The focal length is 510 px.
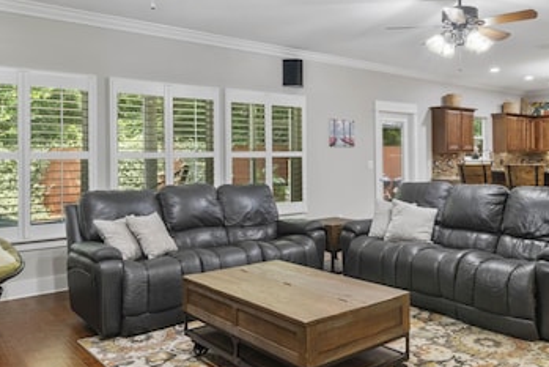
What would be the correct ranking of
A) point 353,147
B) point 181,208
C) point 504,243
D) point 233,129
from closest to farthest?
point 504,243 < point 181,208 < point 233,129 < point 353,147

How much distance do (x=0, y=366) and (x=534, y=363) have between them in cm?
324

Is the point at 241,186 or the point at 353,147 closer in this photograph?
the point at 241,186

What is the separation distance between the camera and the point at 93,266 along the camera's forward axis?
12.2 ft

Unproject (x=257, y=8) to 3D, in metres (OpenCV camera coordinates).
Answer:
(-0.15, -1.64, 4.81)

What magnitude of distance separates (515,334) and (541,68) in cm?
582

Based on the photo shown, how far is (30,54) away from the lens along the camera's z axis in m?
4.88

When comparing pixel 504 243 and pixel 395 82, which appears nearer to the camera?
pixel 504 243

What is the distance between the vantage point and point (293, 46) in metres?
6.37

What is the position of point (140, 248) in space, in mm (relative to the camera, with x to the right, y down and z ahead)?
(-1031, 502, 4163)

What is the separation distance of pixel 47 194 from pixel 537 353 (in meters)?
4.28

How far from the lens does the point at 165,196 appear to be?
472 cm

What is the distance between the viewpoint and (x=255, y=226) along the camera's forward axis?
5044 mm

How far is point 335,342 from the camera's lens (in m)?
2.52

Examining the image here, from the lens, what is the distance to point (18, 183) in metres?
4.82

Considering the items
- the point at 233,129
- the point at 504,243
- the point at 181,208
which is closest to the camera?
the point at 504,243

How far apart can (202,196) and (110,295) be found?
1.44m

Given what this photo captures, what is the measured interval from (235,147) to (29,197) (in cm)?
218

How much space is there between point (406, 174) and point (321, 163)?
78.5 inches

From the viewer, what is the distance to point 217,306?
310cm

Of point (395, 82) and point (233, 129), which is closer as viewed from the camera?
point (233, 129)

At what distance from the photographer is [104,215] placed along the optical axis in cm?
434

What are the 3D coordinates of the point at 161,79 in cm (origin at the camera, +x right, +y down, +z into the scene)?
(-119, -111, 559)
